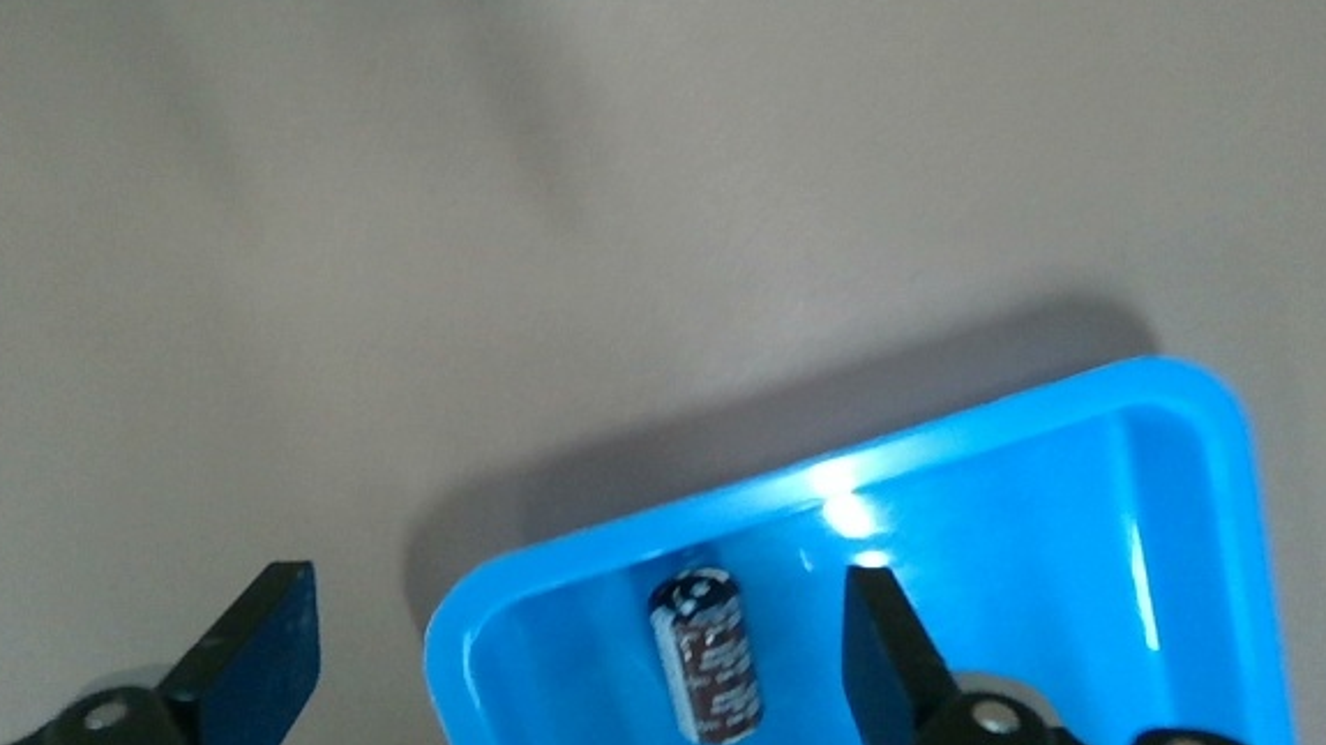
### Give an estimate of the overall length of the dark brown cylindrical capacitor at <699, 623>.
5 cm.

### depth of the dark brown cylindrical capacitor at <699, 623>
27 cm.

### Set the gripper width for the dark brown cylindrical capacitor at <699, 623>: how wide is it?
3 cm.

